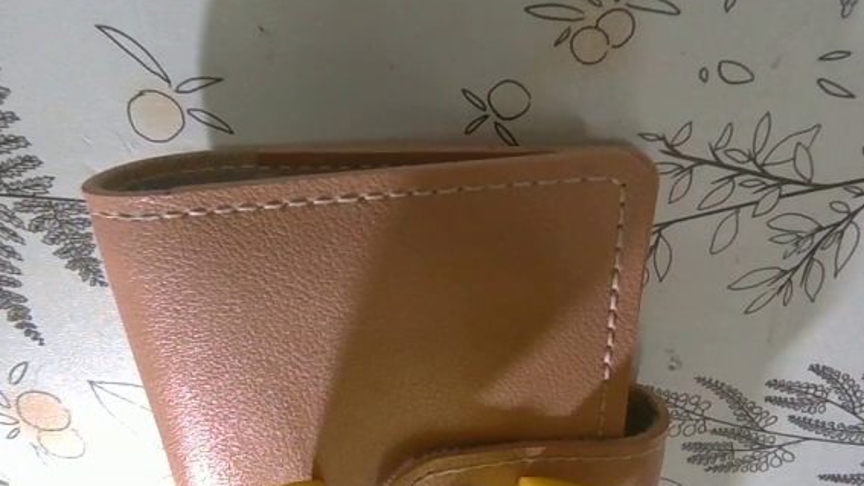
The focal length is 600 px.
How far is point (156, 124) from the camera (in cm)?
8.9
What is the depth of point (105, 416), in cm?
11.6
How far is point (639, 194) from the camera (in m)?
0.074
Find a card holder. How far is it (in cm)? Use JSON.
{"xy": [400, 326], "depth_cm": 7.9}
